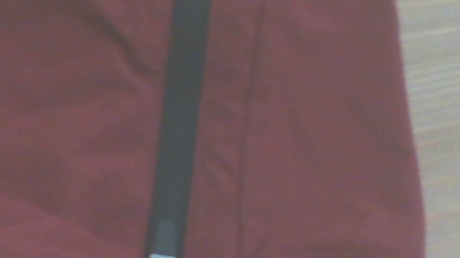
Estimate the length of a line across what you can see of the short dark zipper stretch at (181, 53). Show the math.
Physical span ≈ 1.1 cm
Edges: (168, 52), (206, 55)
Span in the image = √((206 − 168)² + (55 − 52)²) = 38 px
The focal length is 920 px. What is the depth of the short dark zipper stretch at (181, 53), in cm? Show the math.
Distance = focal length × physical span / span in the image = 920 × 1.1 / 38 = 26.6 cm
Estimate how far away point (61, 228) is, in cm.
24.0
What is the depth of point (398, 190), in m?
0.257
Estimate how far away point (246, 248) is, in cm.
24.4
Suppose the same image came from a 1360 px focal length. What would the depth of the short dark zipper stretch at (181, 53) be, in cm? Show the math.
Distance = focal length × physical span / span in the image = 1360 × 1.1 / 38 = 39.4 cm
